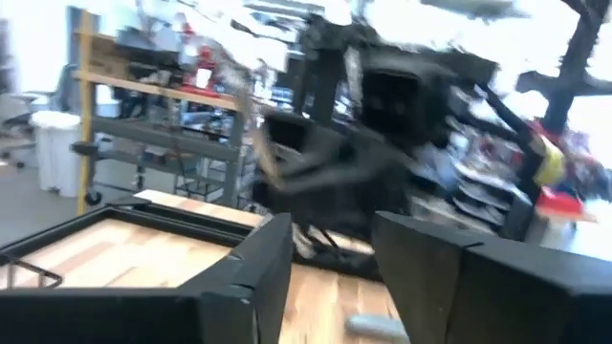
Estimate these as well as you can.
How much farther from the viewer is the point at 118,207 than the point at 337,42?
18.0 cm
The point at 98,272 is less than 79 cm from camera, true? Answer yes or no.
Yes
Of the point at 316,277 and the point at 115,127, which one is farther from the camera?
The point at 115,127
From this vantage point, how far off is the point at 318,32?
45.0 cm
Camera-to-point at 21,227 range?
194.8 cm
